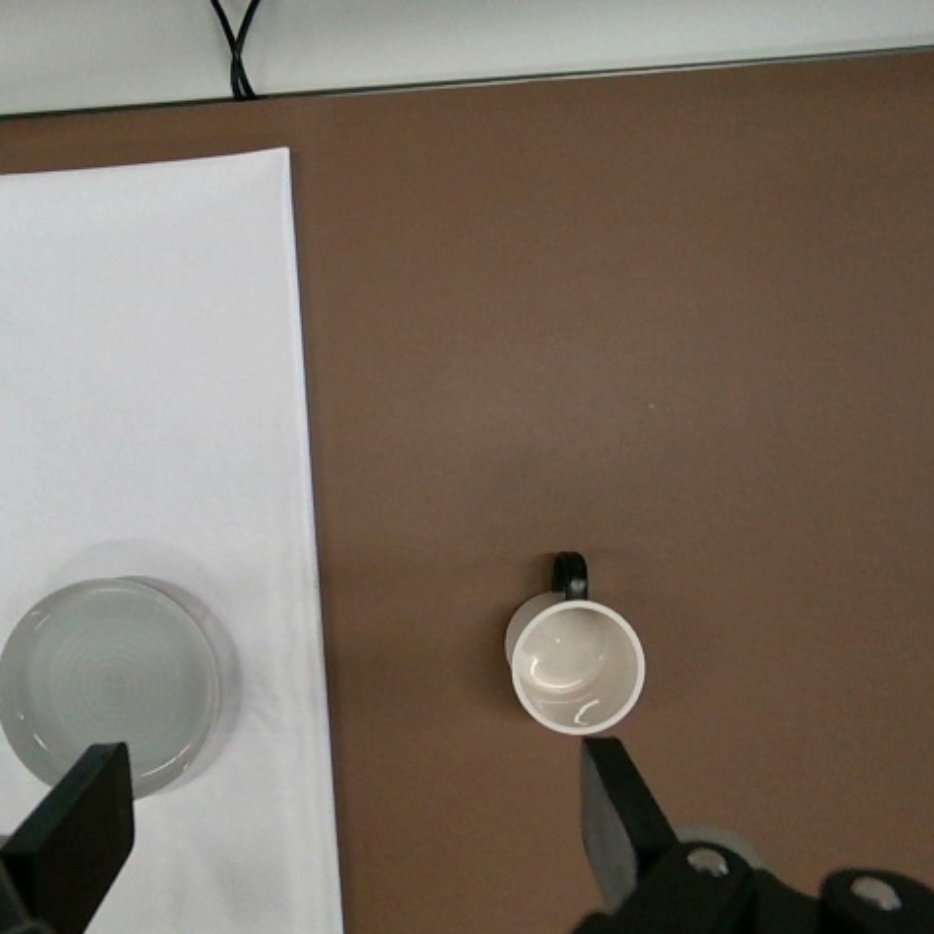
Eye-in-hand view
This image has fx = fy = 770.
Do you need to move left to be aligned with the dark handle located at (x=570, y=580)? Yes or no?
No
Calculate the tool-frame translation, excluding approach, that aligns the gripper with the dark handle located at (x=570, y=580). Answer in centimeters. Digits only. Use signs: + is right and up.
[14.1, -7.0]
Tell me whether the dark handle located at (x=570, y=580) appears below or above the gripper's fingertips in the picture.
Above
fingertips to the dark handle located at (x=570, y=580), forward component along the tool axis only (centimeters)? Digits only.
41.8
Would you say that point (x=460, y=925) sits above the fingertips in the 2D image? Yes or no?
No
